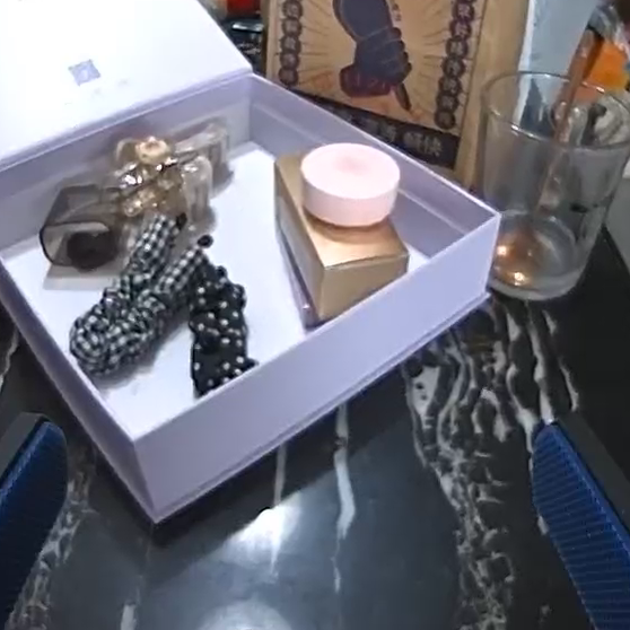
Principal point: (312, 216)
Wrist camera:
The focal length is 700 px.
Where is the pink round compact located with respect to the camera? Answer as x, y, z in centimeters, with axes x right, y down, z forward.
Answer:
(2.3, -2.4, 33.9)
